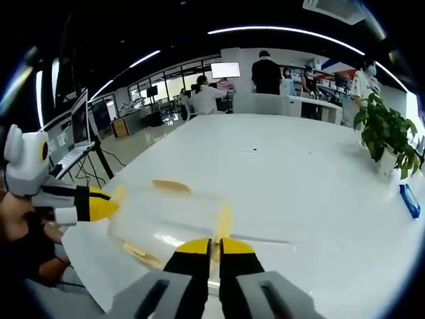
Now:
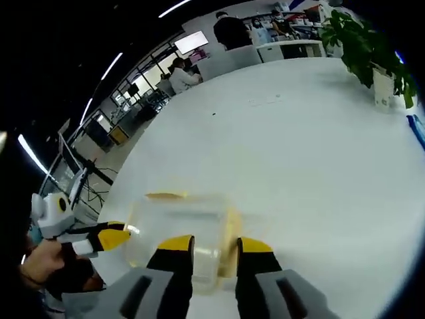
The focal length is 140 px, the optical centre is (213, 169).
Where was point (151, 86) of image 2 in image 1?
[168, 95]
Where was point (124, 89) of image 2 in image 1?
[143, 87]
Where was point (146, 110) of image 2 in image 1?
[155, 116]
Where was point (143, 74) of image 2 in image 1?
[166, 80]
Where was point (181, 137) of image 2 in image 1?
[219, 157]
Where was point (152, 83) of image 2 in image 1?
[170, 93]
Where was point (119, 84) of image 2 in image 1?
[140, 80]
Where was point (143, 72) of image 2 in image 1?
[166, 79]
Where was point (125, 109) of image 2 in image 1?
[136, 106]
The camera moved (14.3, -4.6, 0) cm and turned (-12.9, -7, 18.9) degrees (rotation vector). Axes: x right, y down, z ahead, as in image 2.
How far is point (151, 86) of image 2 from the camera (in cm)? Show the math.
In image 1: (168, 95)
Lens distortion: too large to triangulate
Depth ≈ 422.5 cm
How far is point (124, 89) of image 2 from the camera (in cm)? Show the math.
In image 1: (143, 87)
Lens distortion: too large to triangulate
Depth ≈ 411.5 cm
